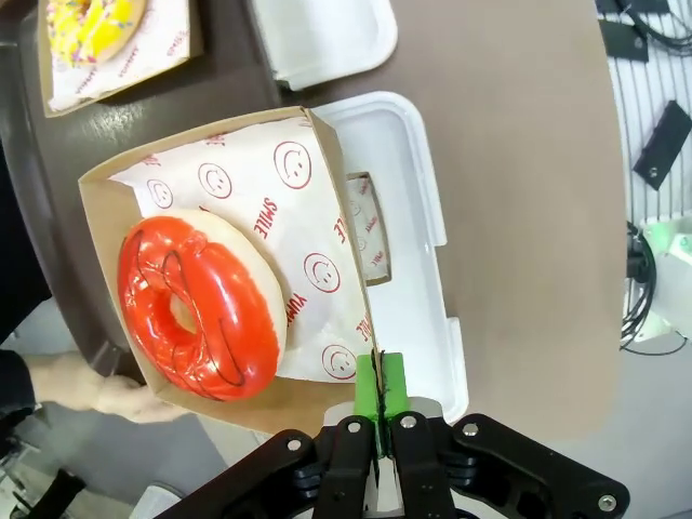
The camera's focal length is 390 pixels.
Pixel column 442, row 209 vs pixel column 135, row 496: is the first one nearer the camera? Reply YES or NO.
YES.
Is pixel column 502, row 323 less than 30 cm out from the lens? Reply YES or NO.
NO.
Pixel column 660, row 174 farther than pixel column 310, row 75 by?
13.9 cm.
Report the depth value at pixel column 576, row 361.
51.0 cm.
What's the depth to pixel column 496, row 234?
44.9 cm.
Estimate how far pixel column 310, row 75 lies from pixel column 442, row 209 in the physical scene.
21.1 cm.
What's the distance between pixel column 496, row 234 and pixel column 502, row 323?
12.6 cm.
